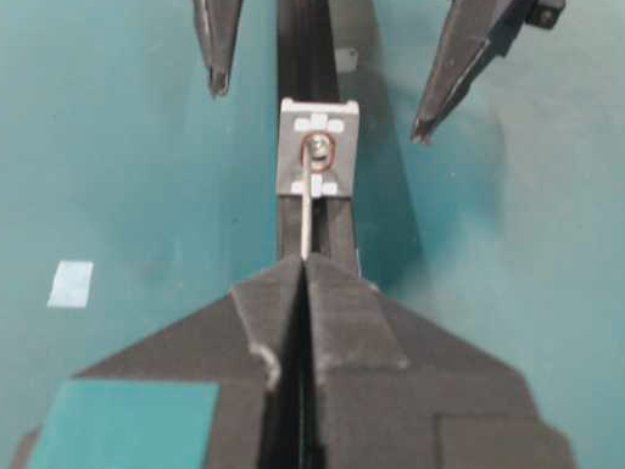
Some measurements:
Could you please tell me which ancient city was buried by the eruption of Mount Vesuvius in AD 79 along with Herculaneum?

Pompeii was buried along with Herculaneum by that eruption.

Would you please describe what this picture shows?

A close view over a blue-green surface shows dark gripper parts around a silver-grey block with a round metal piece at its centre, set on a long black strip.

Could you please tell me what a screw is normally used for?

A screw is normally used to fasten parts together.

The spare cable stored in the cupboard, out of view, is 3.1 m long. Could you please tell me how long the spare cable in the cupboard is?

The spare cable in the cupboard is 3.1 m long.

How far apart are the point @ 301,23 and the point at 7,349 in real space, point to point in centimeters? A rough figure will do.

13

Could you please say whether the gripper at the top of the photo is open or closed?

It looks open.

What's the depth to the point @ 319,165 in centimeters? A rough figure will do.

19

